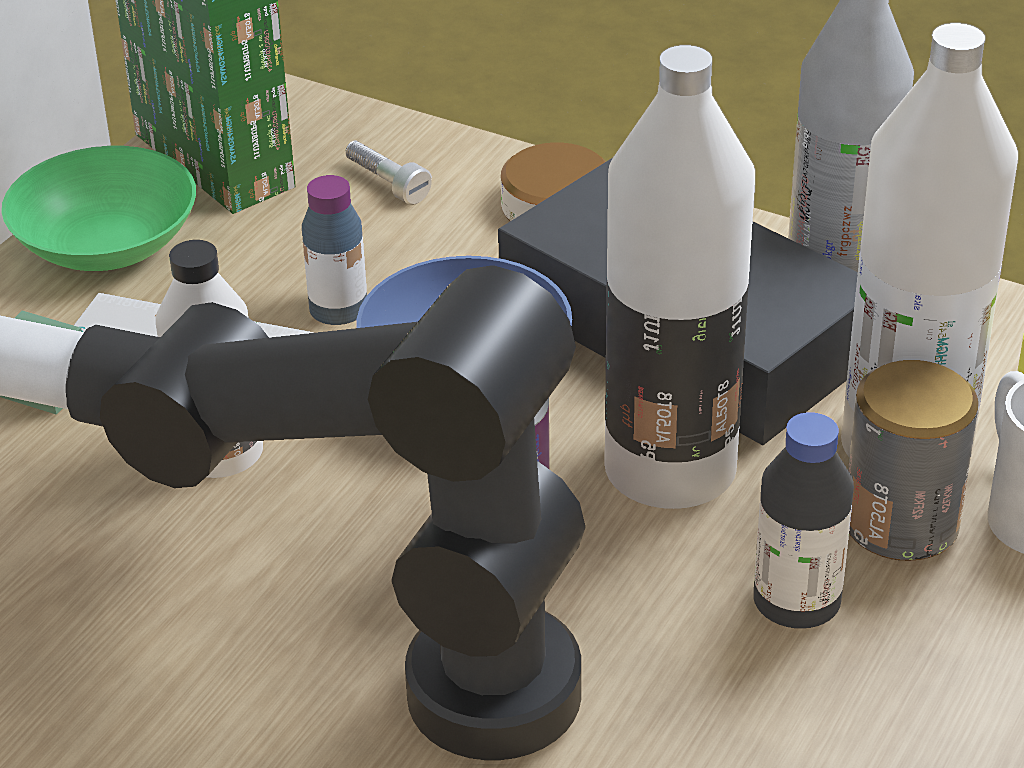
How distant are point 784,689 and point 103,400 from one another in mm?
440

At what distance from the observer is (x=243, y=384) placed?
1244 mm

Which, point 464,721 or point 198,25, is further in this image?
point 198,25

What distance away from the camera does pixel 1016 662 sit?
131.3cm

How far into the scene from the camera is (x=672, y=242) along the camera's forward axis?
1290 millimetres

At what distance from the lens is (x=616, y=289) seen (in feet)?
4.397

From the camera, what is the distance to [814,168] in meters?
1.506

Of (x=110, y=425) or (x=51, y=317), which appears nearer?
(x=110, y=425)

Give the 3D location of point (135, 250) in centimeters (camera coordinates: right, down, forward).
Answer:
(-27.5, -9.7, 159.5)

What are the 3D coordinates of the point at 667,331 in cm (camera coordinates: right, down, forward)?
(9.5, -3.2, 133.2)

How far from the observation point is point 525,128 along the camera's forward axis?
333.3 centimetres

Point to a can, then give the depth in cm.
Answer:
(910,458), 132.3 cm

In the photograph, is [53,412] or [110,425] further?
[53,412]

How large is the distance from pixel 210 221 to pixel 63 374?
38.4 centimetres

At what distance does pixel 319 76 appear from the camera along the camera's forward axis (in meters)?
3.461

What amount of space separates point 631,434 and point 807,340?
147mm

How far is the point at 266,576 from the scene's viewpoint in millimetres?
1381

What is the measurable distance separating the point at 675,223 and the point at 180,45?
0.524m
